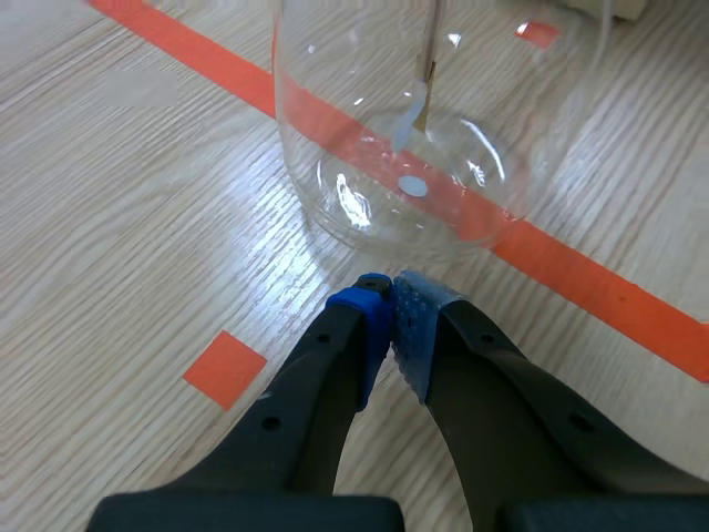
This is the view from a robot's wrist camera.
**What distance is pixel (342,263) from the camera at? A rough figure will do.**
16 cm

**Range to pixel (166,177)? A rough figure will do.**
18 cm

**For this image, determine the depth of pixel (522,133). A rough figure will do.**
19 cm

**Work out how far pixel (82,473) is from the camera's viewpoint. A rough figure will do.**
13 cm

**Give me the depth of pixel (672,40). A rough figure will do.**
21 cm

